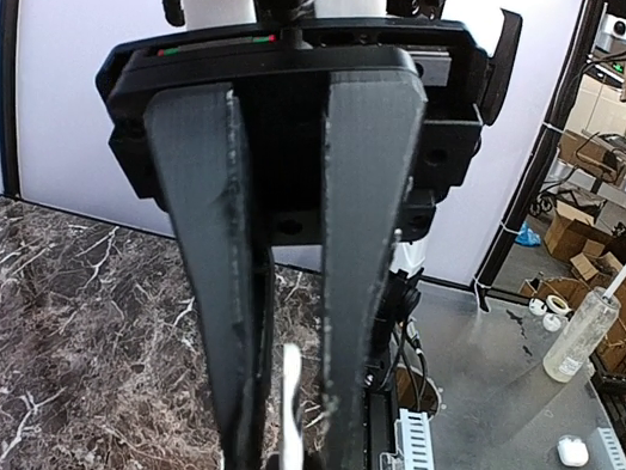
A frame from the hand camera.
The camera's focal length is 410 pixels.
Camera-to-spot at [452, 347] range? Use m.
Around 0.617 m
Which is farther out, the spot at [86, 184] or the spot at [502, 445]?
The spot at [86, 184]
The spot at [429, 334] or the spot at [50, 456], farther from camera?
The spot at [429, 334]
